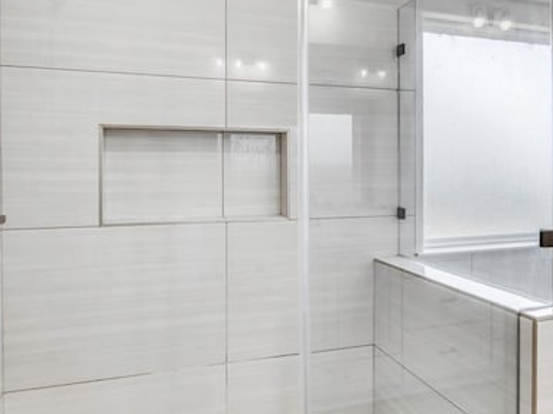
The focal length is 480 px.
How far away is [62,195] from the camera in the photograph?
64.8 inches

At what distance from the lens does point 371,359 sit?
1.29 metres

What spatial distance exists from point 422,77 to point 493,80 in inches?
10.1

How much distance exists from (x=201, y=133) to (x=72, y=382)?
95cm

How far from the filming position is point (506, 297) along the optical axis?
1.35 m

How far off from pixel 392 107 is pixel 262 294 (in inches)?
36.1

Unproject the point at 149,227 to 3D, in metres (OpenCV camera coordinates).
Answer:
(-0.44, 0.07, 1.72)

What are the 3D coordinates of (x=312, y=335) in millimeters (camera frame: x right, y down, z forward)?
(99, 336, 1277)

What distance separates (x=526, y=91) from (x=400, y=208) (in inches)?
21.5

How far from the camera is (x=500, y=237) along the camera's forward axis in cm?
137

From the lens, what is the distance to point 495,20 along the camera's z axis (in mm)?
1319

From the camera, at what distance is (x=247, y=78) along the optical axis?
1.76 m

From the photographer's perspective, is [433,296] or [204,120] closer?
[433,296]

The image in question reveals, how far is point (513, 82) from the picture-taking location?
134 centimetres

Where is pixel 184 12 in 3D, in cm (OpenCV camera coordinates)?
(-32, -69, 168)

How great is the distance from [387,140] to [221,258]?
0.83 meters

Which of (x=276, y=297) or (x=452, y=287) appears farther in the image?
(x=276, y=297)

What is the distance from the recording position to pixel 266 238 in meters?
1.81

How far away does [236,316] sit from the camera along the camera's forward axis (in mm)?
1812

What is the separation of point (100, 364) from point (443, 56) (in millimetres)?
1496

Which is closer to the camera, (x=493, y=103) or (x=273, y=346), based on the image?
(x=493, y=103)
